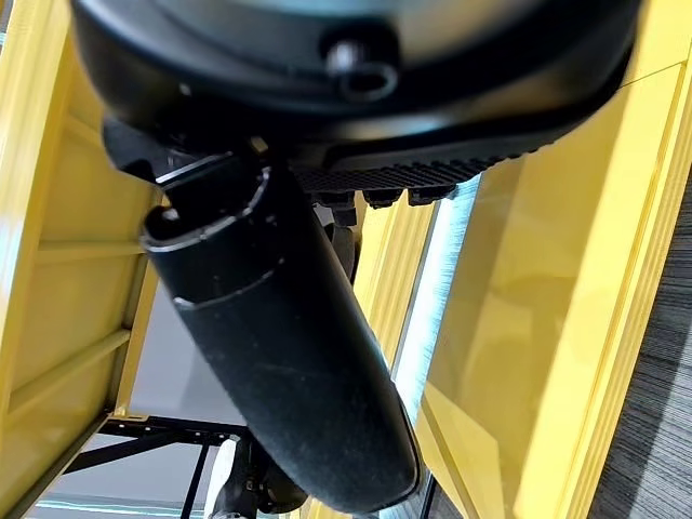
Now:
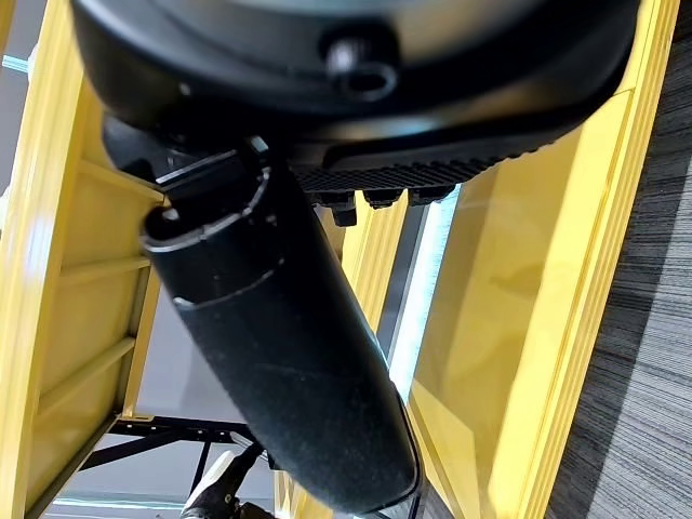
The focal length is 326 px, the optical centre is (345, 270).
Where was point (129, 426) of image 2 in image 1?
[121, 426]
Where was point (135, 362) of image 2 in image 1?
[130, 356]
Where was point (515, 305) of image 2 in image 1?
[546, 301]
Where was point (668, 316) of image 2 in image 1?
out of view
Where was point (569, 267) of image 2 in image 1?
[613, 257]
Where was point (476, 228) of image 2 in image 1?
[499, 220]
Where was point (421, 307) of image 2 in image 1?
[435, 305]
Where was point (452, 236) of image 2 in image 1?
[471, 229]
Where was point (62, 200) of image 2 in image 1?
[42, 160]
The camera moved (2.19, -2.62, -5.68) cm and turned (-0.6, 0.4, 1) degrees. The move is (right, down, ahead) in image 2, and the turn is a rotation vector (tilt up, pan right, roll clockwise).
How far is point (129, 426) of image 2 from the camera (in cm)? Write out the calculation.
Same point in image 1: (121, 426)
Lens distortion: small
Without the rotation = (121, 426) rotated by (0.6, -0.4, -1) degrees = (122, 426)
Parallax in x = 122 − 129 = -7 px, too small to triangulate
Depth ≈ 78.2 cm
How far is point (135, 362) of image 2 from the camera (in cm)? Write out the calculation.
Same point in image 1: (130, 356)
Lens distortion: small
Without the rotation = (130, 356) rotated by (0.6, -0.4, -1) degrees = (129, 357)
Parallax in x = 129 − 135 = -6 px, too small to triangulate
Depth ≈ 75.5 cm
